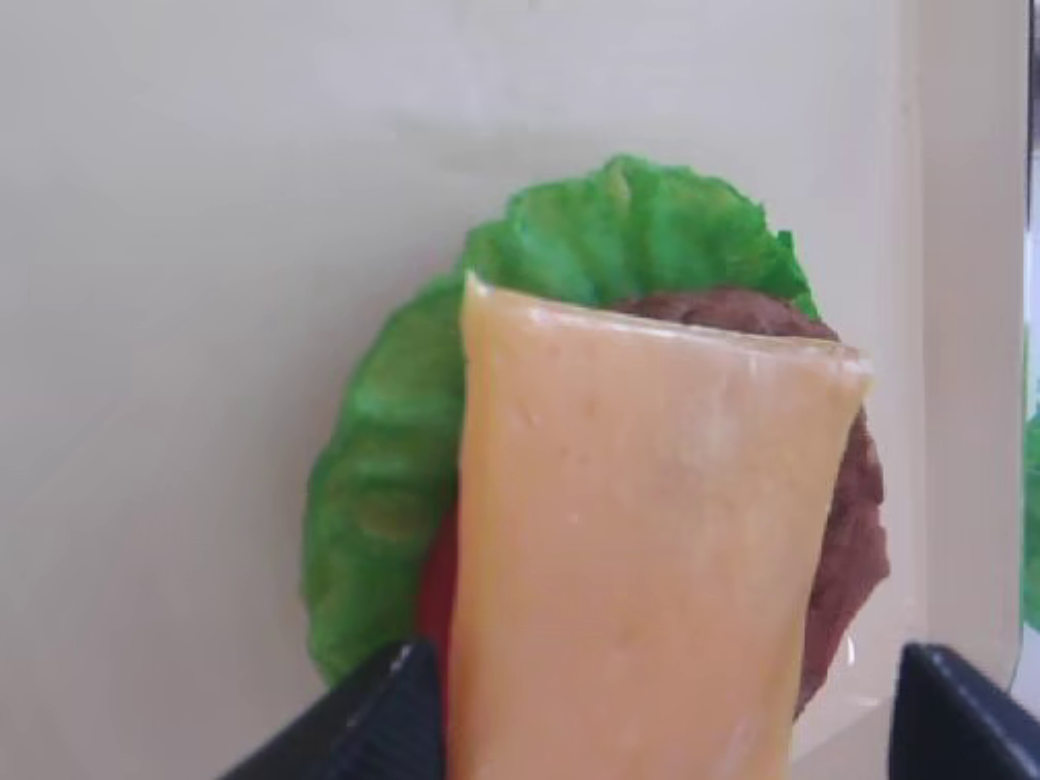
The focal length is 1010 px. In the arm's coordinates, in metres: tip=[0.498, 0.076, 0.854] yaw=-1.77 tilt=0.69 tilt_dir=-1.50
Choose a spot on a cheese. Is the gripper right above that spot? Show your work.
Cheese: pixel (630, 622)
Spot straight below the gripper: (613, 654)
Gap right in the picture ≈ 0.003 m
Gap up in the picture ≈ 0.004 m
Picture right, in the arm's axes = (cos(yaw), sin(yaw)) = (cos(-1.77), sin(-1.77)) = (-0.198, -0.980)
Picture up, in the arm's axes = (-sin(yaw), cos(yaw)) = (0.980, -0.198)
Move = gap right · picture right + gap up · picture up = 0.003 · (-0.198, -0.980) + 0.004 · (0.980, -0.198) = (0.003, -0.004) m
New position = tip + move = (0.498, 0.076) + (0.003, -0.004) = (0.501, 0.072) m
Distance to move = √(0.003² + (-0.004)²) = 0.005 m
Lined up (within 0.02 m)? 0.005 < 0.02, so yes
